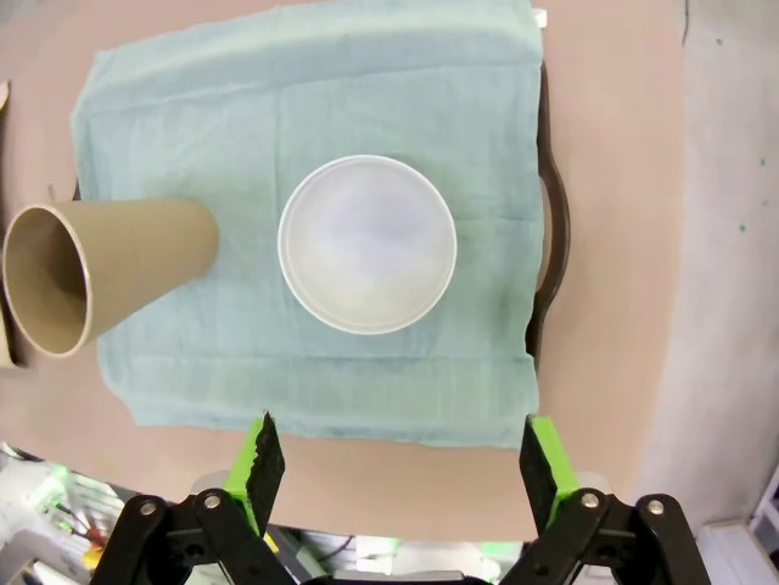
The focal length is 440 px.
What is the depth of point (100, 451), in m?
0.438
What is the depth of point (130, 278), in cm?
22.2
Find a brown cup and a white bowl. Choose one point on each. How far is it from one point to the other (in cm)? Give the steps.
Brown cup: pixel (102, 274), depth ≈ 19.6 cm
White bowl: pixel (366, 245), depth ≈ 31.3 cm
Offset in the image plane ≈ 13.5 cm
Depth offset = 31.3 - 19.6 = 11.7 cm
Distance = √(offset in the image plane² + depth offset²) = √(13.5² + 11.7²) = 17.9 cm
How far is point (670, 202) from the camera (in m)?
0.294
